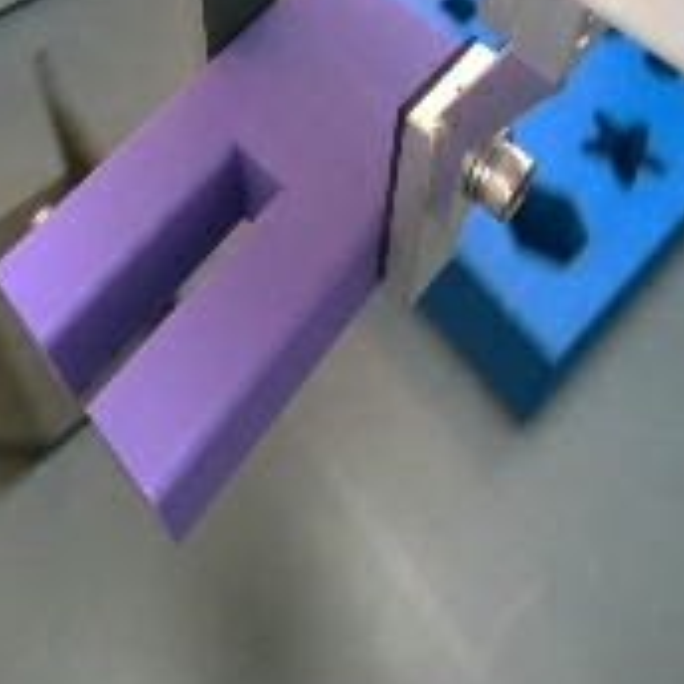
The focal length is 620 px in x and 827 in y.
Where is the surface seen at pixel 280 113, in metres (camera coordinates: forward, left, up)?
(0.132, 0.013, 0.037)

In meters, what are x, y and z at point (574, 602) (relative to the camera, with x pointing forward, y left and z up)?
(0.292, -0.103, -0.087)

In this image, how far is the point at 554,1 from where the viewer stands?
0.092 m

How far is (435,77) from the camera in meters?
0.108

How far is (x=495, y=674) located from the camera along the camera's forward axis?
27.6cm

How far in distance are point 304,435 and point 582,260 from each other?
0.498 ft

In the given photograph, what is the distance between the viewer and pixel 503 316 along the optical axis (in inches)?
11.90

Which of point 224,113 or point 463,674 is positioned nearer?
point 224,113

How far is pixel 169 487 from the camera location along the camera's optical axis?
103mm

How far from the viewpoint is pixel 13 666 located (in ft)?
0.842

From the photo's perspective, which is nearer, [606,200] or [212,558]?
[212,558]

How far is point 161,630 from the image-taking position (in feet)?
0.883

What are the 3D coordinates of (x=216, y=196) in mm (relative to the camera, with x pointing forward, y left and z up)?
(133, 27, 24)

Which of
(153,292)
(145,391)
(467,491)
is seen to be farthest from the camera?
(467,491)

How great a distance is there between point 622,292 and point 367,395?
0.133 m

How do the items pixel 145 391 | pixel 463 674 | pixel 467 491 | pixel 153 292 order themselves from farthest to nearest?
pixel 467 491
pixel 463 674
pixel 153 292
pixel 145 391

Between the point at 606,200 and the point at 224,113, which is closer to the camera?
the point at 224,113

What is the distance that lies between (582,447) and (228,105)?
0.835 feet

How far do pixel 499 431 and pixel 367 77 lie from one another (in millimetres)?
218

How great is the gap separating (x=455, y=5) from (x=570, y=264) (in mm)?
173

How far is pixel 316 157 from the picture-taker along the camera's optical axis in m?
0.127

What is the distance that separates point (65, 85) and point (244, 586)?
290 millimetres

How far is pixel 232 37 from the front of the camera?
14.4 cm
